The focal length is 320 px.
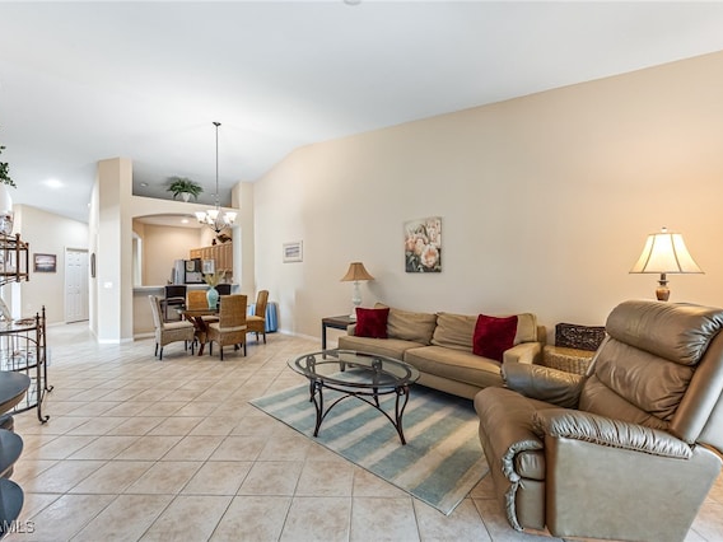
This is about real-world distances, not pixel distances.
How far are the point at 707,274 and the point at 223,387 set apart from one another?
14.9 feet

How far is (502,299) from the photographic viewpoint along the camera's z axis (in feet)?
12.1

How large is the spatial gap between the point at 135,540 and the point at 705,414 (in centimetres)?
263

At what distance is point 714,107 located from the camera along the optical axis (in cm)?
259

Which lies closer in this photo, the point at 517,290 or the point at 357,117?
the point at 517,290

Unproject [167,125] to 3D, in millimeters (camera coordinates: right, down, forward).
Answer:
(-2923, -2192, 4806)

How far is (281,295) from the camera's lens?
21.6ft

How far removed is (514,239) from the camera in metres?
3.59

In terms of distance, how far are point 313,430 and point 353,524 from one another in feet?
3.33

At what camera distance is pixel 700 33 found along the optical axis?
2.44 m

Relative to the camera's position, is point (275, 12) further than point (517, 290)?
No

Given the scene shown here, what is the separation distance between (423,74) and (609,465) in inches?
131

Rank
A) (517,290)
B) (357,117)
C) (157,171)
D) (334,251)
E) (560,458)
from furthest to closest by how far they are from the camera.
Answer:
(157,171)
(334,251)
(357,117)
(517,290)
(560,458)

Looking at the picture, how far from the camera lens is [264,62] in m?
3.06

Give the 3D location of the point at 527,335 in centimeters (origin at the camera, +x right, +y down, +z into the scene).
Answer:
(163, 63, 324)

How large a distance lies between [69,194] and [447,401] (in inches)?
352

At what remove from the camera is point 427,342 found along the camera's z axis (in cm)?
385

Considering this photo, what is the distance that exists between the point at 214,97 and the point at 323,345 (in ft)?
11.4

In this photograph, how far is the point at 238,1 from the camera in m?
2.34

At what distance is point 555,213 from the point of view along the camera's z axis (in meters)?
3.34

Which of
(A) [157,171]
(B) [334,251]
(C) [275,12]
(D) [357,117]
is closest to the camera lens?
(C) [275,12]

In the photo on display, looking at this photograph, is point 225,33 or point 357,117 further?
point 357,117

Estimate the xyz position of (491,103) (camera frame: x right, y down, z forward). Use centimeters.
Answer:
(147, -189, 371)
